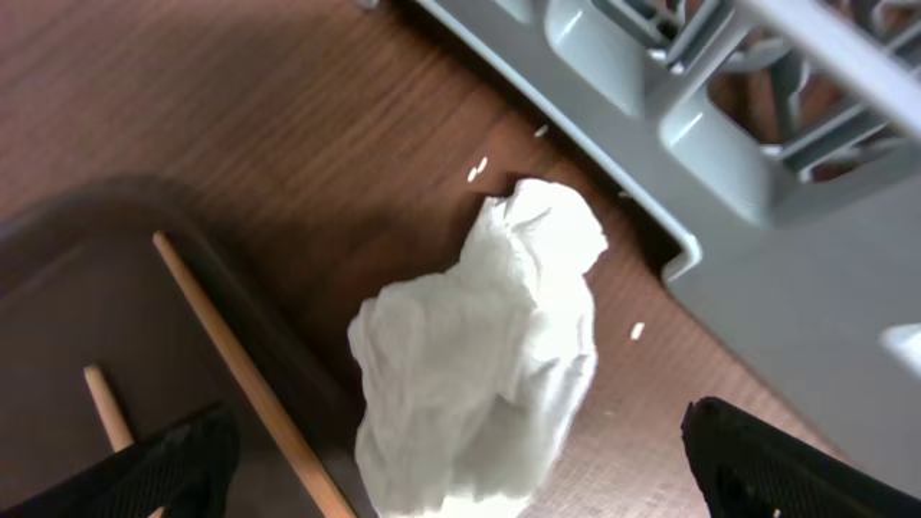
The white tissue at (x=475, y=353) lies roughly 0.041 metres from the fingertips.
